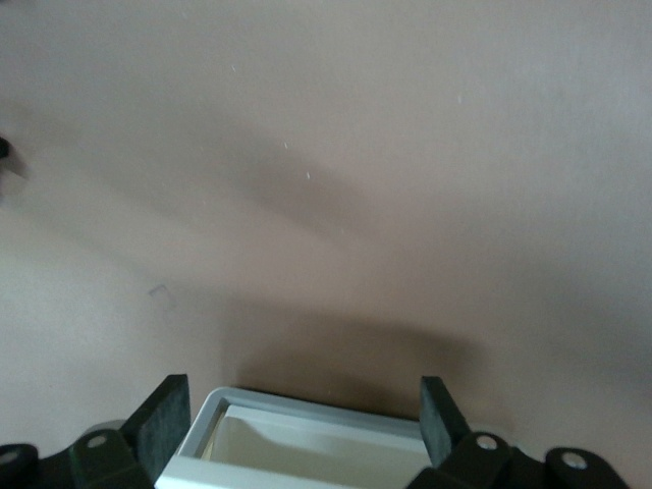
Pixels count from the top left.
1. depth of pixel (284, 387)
From the viewpoint of this photo, pixel (284, 387) is 37.0 centimetres away.
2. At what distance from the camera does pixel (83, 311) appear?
Measured from the camera, pixel (83, 311) is 37.0 centimetres away.
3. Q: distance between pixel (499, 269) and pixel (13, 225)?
From pixel (499, 269) to pixel (13, 225) it is 40.4 centimetres.
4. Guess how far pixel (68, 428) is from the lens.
From the viewpoint of this photo, pixel (68, 428) is 45.0 centimetres away.
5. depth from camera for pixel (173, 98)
Judging by eye, pixel (173, 98) is 27.2 centimetres from the camera.
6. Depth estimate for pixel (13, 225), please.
The camera's distance to pixel (13, 225) comes out to 34.1 centimetres.
